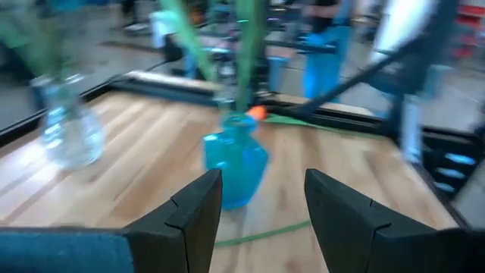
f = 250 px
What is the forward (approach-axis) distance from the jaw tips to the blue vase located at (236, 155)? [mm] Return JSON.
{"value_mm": 177}
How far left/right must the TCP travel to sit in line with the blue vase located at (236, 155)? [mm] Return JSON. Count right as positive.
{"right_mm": -20}
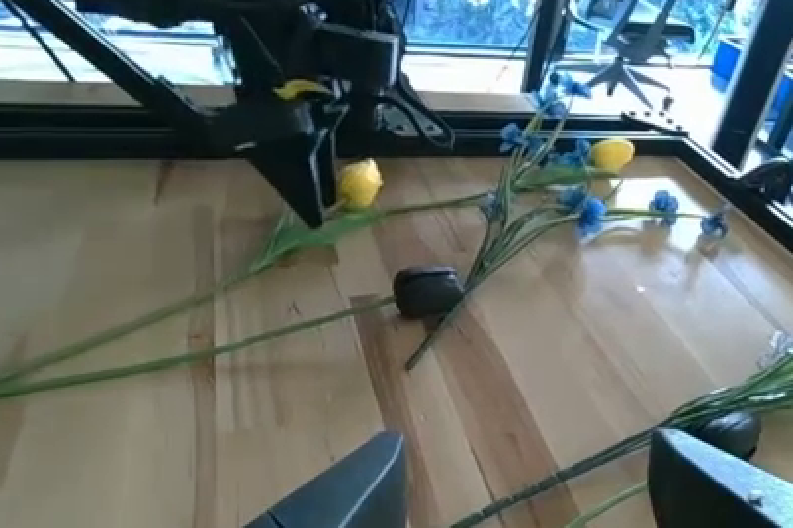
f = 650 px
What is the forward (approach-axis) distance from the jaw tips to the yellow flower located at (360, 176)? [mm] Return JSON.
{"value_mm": 437}
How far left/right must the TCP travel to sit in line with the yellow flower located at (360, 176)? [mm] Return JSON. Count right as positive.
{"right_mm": -104}
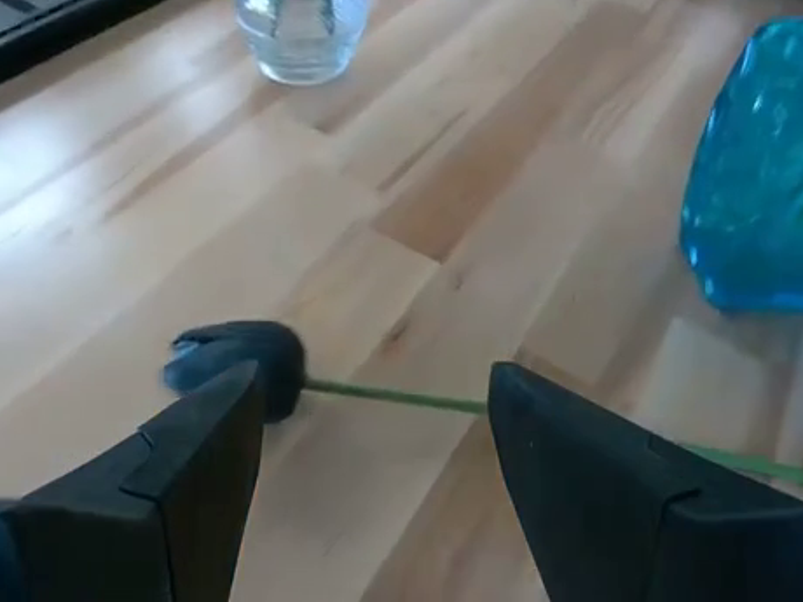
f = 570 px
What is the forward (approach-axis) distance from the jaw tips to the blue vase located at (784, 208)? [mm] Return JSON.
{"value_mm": 85}
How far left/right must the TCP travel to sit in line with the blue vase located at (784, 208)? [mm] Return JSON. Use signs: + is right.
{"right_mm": 137}
